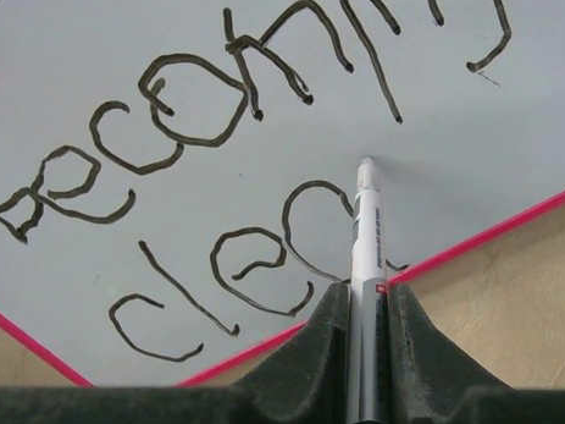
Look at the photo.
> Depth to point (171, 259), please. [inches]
9.6
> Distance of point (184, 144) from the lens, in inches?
8.5
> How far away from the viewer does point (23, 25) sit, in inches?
7.9
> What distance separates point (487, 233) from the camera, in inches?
8.6
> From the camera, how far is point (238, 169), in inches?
8.6
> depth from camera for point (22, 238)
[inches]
9.6
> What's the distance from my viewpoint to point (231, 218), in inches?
9.0
